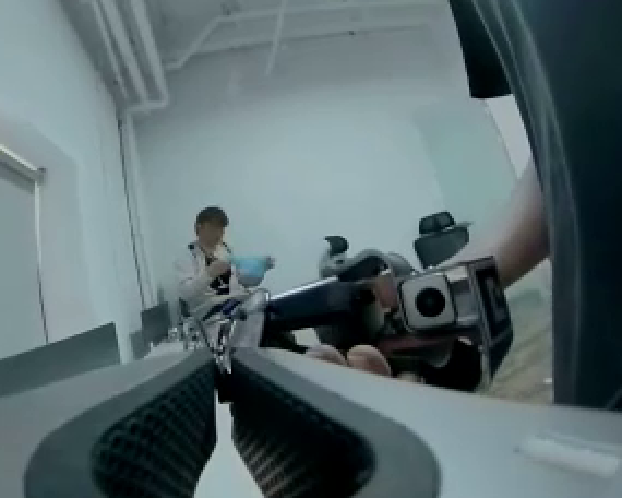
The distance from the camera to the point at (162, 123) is 7.9 feet.
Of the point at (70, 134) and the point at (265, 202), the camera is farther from the point at (265, 202).
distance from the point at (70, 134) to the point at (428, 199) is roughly 9.4 feet
